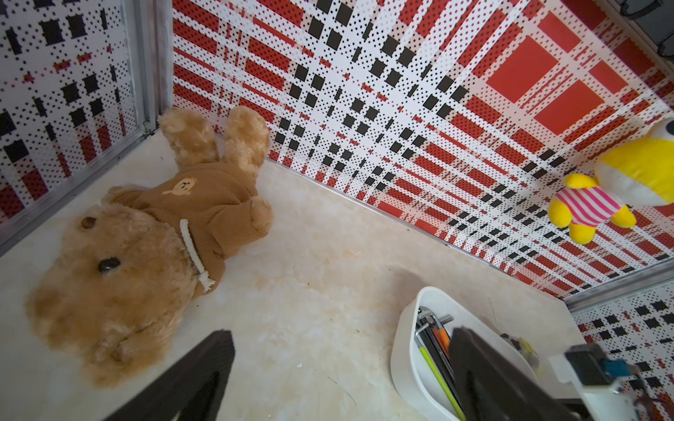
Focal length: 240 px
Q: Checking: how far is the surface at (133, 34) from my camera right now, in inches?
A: Roughly 14 inches from the viewpoint.
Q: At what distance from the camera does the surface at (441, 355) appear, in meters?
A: 0.40 meters, roughly.
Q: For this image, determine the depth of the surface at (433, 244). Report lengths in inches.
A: It's roughly 23 inches from the lens.
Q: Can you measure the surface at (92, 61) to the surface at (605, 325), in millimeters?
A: Approximately 1236 millimeters.
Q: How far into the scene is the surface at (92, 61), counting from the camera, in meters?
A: 0.31 meters or so.
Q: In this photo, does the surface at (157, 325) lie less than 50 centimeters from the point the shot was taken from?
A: Yep
